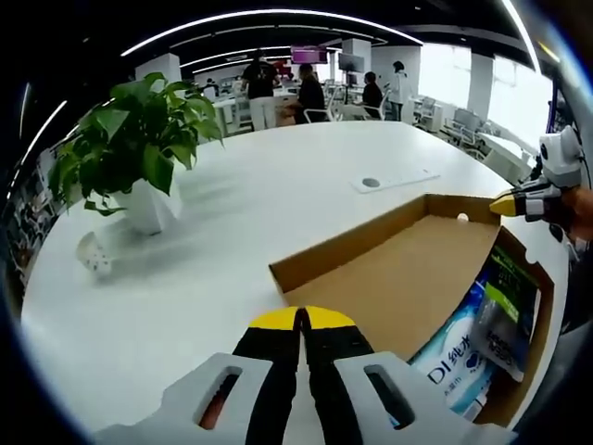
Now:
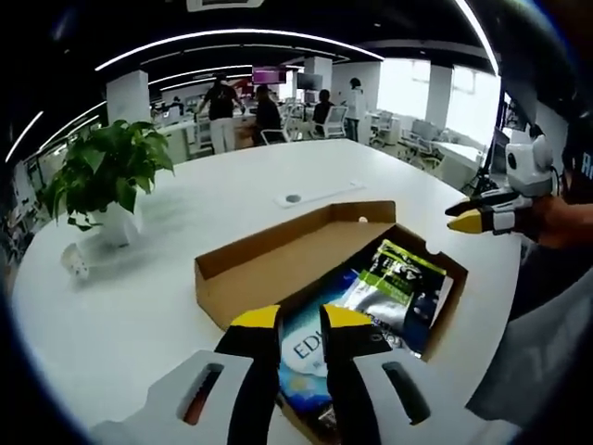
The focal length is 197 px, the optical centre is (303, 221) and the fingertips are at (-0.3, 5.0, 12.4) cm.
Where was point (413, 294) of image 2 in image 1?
[520, 309]
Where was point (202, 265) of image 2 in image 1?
[280, 273]
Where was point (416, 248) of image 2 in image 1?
[517, 256]
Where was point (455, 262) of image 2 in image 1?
[546, 274]
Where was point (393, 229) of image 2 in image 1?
[500, 233]
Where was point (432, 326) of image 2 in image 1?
[530, 343]
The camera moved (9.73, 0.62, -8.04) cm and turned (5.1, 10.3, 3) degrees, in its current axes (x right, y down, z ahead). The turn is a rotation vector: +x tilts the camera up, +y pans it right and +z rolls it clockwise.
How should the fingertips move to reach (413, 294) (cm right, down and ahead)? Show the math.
Match in image 1: (520, 309)
Lens distortion: too large to triangulate
Depth ≈ 21.0 cm
Right of the camera ≈ 14.0 cm
Down from the camera ≈ 9.3 cm
Offset = (right, down, depth) − fingertips = (14.0, 9.3, 21.0) − (-0.3, 5.0, 12.4) = (14.3, 4.3, 8.6) cm
Would the fingertips close on that exact spot? no
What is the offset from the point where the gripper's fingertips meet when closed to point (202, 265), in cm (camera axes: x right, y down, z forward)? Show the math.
Match in image 1: (280, 273)
Lens distortion: too large to triangulate
Depth ≈ 27.1 cm
Right of the camera ≈ -15.8 cm
Down from the camera ≈ 6.9 cm
Offset = (right, down, depth) − fingertips = (-15.8, 6.9, 27.1) − (-0.3, 5.0, 12.4) = (-15.5, 1.9, 14.7) cm
Would the fingertips close on that exact spot? no
